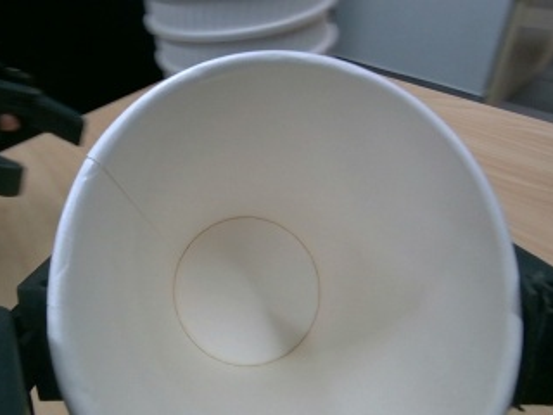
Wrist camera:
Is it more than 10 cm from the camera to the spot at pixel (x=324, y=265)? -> yes
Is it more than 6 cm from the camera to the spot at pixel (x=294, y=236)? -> yes
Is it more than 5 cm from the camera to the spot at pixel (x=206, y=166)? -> yes
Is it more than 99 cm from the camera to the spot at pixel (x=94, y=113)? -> no
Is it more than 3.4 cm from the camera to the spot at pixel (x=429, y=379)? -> yes
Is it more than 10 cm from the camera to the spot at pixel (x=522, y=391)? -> no
